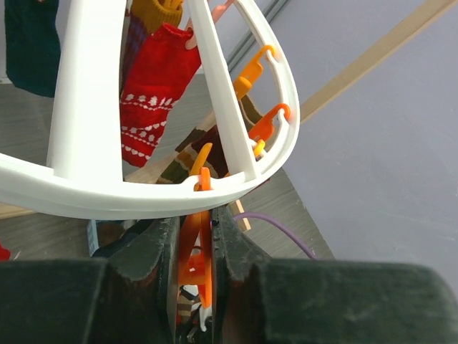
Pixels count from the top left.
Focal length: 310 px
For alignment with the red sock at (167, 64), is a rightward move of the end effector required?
Nope.
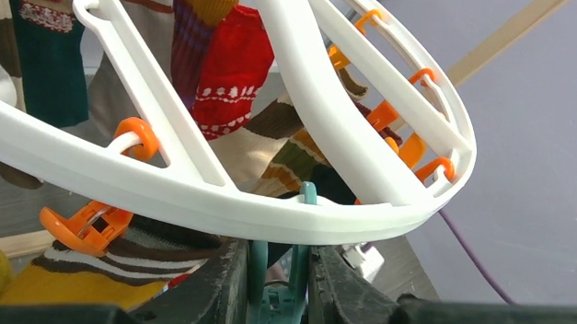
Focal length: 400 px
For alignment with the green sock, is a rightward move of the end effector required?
Nope.
